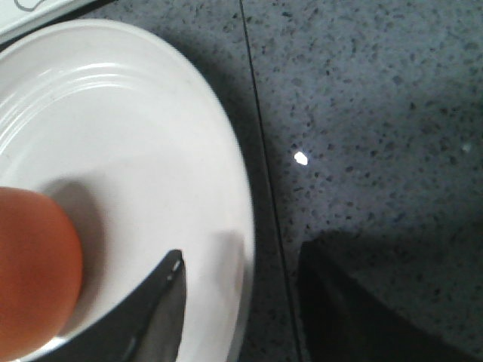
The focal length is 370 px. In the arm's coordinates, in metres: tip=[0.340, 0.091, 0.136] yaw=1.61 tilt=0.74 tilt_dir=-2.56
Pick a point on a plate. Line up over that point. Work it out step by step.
Plate: at (115, 128)
Spot straight below the gripper: (248, 274)
Gap right in the image ~ -0.073 m
Gap up in the image ~ 0.067 m
Image right, in the arm's axes = (cos(yaw), sin(yaw)) = (cos(1.61), sin(1.61)) = (-0.039, 0.999)
Image up, in the arm's axes = (-sin(yaw), cos(yaw)) = (-0.999, -0.039)
Move = gap right * image right + gap up * image up = -0.073 * (-0.039, 0.999) + 0.067 * (-0.999, -0.039) = (-0.064, -0.076) m
Goal = tip + move = (0.340, 0.091) + (-0.064, -0.076) = (0.276, 0.015) m
Distance to move = sqrt((-0.064)**2 + (-0.076)**2) = 0.099 m
Lined up to begin with (within 0.02 m)? 0.099 >= 0.02, so no
